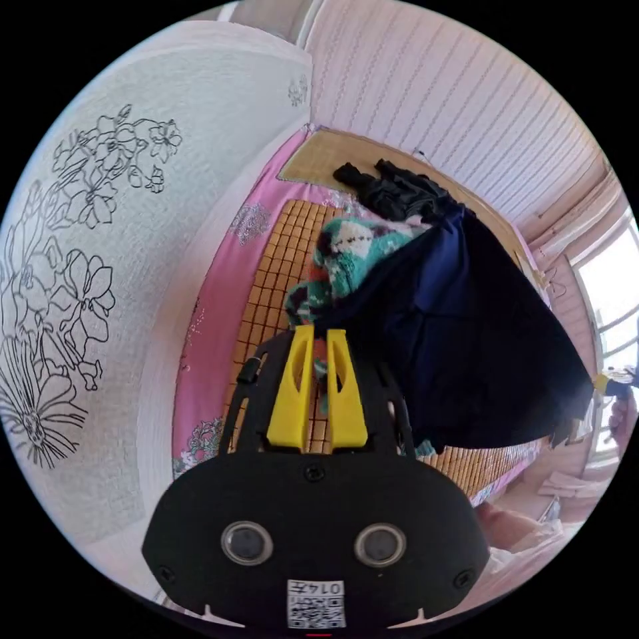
Estimate the camera's range to the point at (301, 185).
20.9 in
If I'm looking through this camera, how far away is the point at (198, 256)?
12.2 in
So how far is the point at (301, 185) from the point at (223, 376)?
24.5 in
Ranking the point at (221, 282) and the point at (183, 326) by distance from the camera, which comes out farther?
The point at (221, 282)
What's the depth of the point at (212, 331) in this frame?
13.4 in
